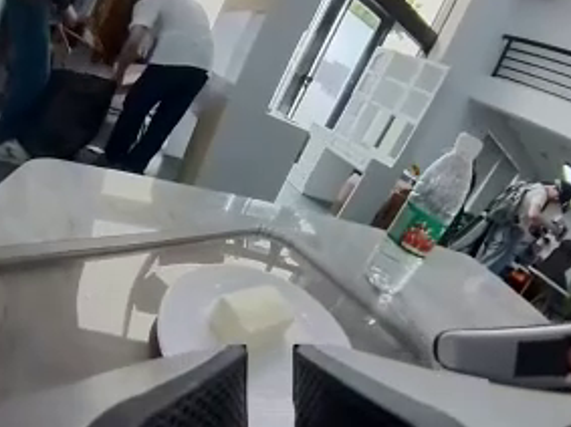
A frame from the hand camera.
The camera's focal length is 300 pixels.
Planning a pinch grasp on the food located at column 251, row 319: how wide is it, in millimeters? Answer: 58 millimeters
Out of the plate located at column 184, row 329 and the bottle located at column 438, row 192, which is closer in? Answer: The plate
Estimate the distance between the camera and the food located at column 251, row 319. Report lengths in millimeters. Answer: 198 millimeters
